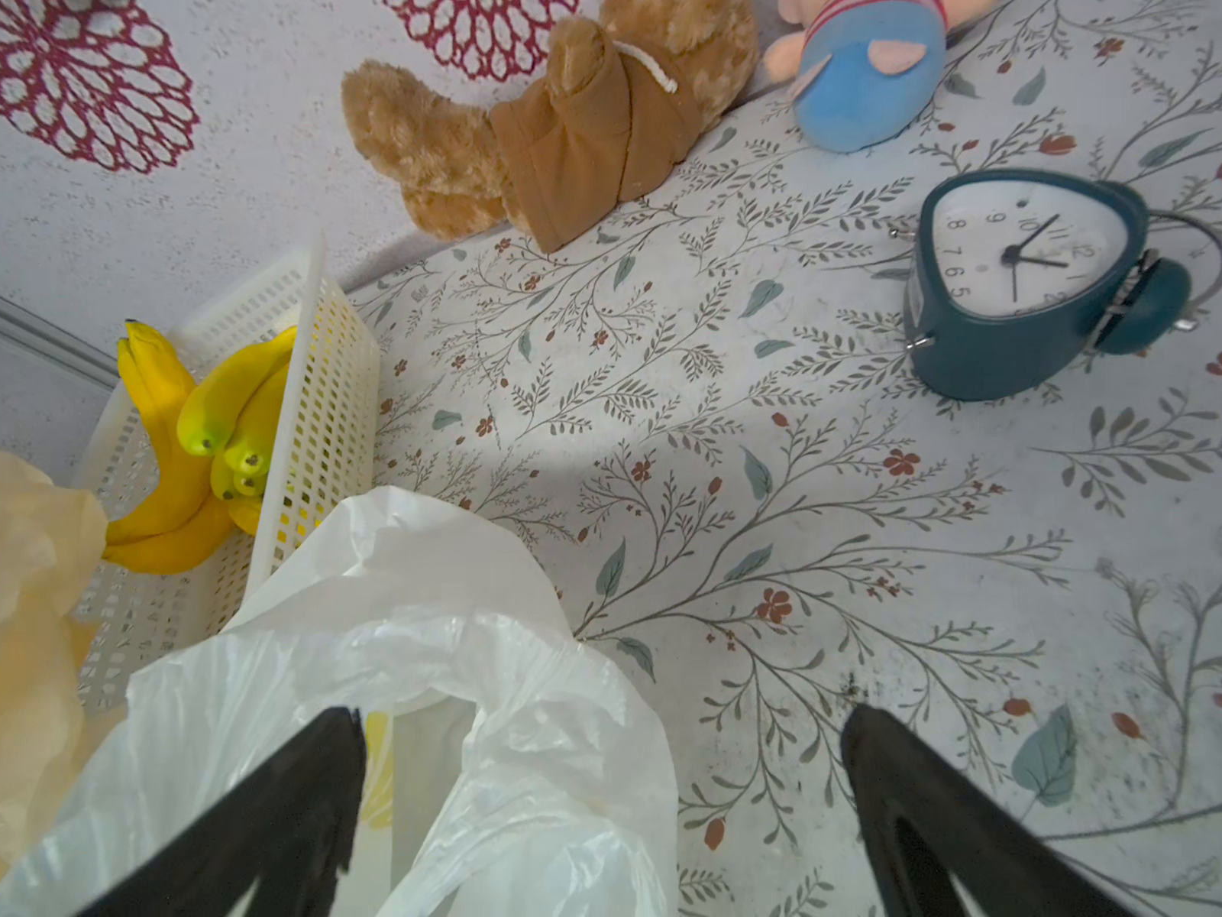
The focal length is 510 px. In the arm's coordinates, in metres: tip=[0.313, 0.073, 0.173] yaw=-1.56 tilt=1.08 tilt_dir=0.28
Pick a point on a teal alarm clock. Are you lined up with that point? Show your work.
Teal alarm clock: pixel (1023, 261)
Going straight down, the gripper lands at: (778, 770)
Gap right in the picture ≈ 0.140 m
Gap up in the picture ≈ 0.172 m
Picture right, in the arm's axes = (cos(yaw), sin(yaw)) = (cos(-1.56), sin(-1.56)) = (0.011, -1.000)
Picture up, in the arm's axes = (-sin(yaw), cos(yaw)) = (1.000, 0.011)
Move = gap right × picture right + gap up × picture up = 0.140 × (0.011, -1.000) + 0.172 × (1.000, 0.011) = (0.174, -0.138) m
Target = tip + move = (0.313, 0.073) + (0.174, -0.138) = (0.487, -0.065) m
Distance to move = √(0.174² + (-0.138)²) = 0.222 m
Lined up (within 0.02 m)? 0.222 ≥ 0.02, so no
